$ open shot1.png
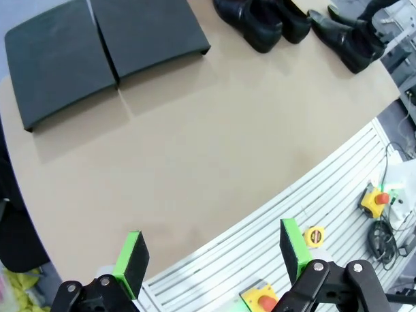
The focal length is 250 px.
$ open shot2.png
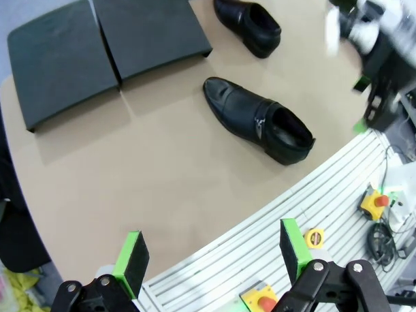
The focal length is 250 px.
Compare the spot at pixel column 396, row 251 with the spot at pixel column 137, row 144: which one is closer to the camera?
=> the spot at pixel column 137, row 144
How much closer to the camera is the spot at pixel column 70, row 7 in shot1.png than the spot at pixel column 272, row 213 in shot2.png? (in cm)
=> 24.4 centimeters
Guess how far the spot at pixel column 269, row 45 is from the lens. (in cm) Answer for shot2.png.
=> 57.1 centimeters
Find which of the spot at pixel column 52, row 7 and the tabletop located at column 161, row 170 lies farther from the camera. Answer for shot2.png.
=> the spot at pixel column 52, row 7
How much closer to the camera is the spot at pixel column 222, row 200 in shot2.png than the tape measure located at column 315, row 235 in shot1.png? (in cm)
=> 13.9 centimeters
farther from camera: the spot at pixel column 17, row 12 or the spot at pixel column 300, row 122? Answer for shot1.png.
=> the spot at pixel column 17, row 12
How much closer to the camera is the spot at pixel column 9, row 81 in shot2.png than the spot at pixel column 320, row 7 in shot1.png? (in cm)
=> 28.5 centimeters
